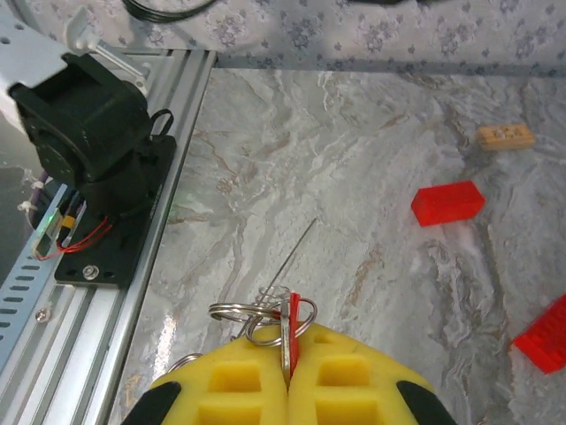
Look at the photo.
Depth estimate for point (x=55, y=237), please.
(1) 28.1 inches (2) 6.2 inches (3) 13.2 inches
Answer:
(3)
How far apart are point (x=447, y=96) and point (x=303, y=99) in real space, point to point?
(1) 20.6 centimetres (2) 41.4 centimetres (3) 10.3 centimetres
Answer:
(1)
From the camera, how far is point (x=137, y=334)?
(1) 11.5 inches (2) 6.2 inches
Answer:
(1)
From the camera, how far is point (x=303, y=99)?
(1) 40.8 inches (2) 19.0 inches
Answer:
(2)
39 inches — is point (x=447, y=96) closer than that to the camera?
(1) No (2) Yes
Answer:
(2)
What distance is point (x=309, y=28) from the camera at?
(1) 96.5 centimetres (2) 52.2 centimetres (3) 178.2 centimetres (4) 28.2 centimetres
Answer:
(2)
